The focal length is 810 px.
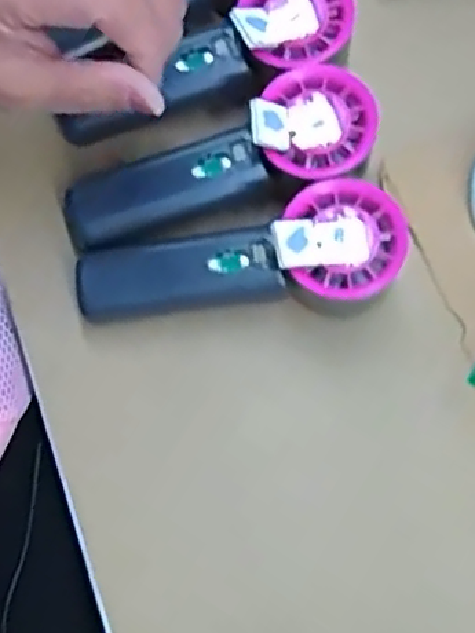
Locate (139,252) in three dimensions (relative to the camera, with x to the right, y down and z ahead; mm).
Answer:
(-49, -32, 396)

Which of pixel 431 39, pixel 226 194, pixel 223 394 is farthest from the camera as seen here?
pixel 223 394

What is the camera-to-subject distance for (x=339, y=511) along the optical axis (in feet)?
1.684

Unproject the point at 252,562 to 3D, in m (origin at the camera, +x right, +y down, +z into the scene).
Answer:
(0.008, 0.160, 0.543)

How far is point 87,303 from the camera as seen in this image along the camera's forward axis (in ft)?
1.296

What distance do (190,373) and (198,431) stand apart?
0.041m

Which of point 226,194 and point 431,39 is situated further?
point 431,39

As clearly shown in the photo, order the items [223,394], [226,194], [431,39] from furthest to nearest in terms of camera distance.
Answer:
[223,394], [431,39], [226,194]

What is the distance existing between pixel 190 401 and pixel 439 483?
0.177 metres

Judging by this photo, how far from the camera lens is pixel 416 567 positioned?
46.8 centimetres

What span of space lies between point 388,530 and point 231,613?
0.420ft

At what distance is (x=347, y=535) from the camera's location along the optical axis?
0.508 m

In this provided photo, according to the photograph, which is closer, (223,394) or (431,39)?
(431,39)

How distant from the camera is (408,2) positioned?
1.530 feet

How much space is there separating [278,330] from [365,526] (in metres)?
0.127

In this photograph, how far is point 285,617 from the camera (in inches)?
20.53

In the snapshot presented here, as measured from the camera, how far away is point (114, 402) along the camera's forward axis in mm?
575

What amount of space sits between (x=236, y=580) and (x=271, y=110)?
31.8 centimetres

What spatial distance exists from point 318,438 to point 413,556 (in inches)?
3.41

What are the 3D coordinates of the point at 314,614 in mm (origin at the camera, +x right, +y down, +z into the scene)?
(45, 181, 509)

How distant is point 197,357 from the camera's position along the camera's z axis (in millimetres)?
545

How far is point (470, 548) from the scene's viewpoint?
438mm
